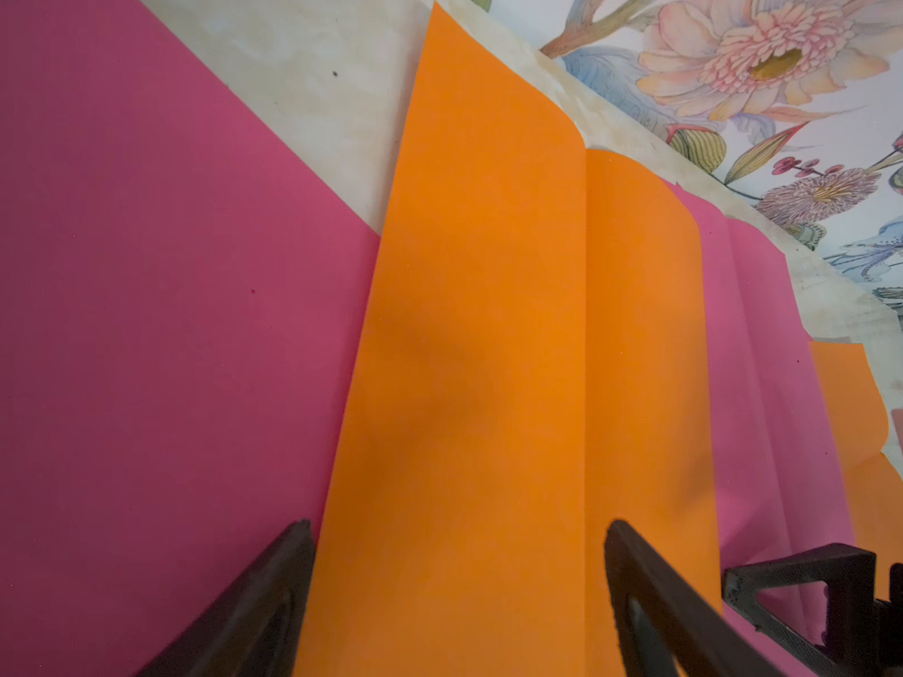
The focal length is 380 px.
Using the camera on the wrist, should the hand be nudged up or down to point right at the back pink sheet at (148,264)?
Up
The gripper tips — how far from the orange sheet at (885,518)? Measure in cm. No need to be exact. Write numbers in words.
Forty-five centimetres
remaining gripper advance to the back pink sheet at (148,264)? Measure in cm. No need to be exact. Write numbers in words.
Three centimetres
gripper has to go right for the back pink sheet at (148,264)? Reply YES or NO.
NO
